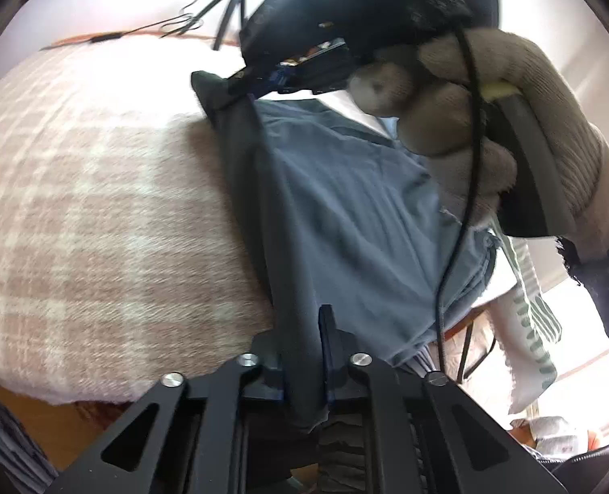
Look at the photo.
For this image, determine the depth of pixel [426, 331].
The camera is 15.9 cm from pixel [426, 331].
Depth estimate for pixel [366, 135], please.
27.3 cm from the camera.
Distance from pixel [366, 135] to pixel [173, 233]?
Roughly 24.4 cm.
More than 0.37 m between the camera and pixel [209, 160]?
no
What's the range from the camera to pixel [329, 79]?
I'd say 13.4 cm.
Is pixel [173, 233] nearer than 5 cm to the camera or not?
no
